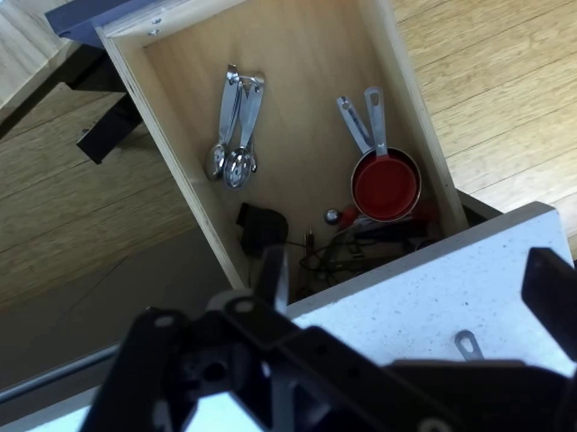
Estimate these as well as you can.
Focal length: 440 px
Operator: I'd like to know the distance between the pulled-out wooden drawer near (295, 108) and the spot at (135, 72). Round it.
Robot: About 19 cm.
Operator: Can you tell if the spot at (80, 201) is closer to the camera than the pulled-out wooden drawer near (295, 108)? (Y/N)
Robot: N.
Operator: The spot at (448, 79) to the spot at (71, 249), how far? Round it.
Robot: About 133 cm.
